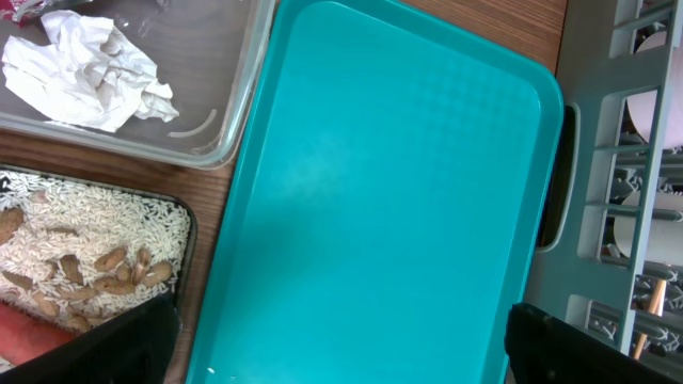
How big is the gap between the gripper tips and the napkin at <83, 78>? -> 22.5 centimeters
